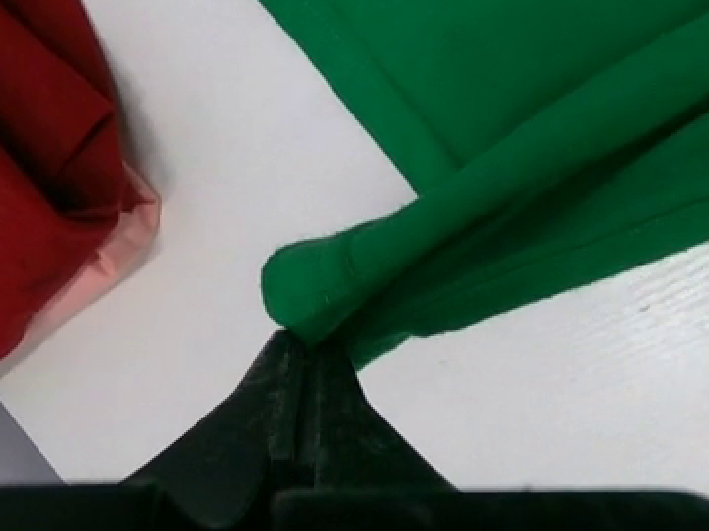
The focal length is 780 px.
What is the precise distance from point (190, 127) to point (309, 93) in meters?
0.058

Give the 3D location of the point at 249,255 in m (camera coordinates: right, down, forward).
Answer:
(-0.043, -0.004, 0.317)

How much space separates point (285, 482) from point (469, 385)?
222mm

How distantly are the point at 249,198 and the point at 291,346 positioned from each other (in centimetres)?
18.0

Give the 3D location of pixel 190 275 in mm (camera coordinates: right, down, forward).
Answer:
(-72, 4, 338)

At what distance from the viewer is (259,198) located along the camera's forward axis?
302 mm

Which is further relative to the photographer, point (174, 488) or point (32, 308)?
point (32, 308)

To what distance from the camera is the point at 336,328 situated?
14.3 cm

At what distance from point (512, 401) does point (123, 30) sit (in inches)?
8.07

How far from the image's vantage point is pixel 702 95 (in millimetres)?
189

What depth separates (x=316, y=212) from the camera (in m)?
0.292

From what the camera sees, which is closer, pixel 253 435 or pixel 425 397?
pixel 253 435

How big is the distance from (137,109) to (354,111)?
10.1 centimetres

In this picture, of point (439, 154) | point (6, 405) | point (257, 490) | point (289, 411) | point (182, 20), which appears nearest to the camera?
point (257, 490)

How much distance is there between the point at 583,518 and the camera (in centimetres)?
3.3

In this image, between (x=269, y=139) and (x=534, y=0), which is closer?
(x=534, y=0)

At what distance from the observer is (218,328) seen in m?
0.344

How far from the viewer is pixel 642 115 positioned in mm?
192

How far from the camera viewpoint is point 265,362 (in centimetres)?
12.4

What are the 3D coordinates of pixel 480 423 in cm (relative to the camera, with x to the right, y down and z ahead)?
(4.8, 6.1, 29.8)

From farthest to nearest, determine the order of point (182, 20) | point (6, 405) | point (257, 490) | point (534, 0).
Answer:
point (6, 405)
point (182, 20)
point (534, 0)
point (257, 490)

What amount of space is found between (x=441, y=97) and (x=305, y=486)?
188mm

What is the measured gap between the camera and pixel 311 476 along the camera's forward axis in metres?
0.079
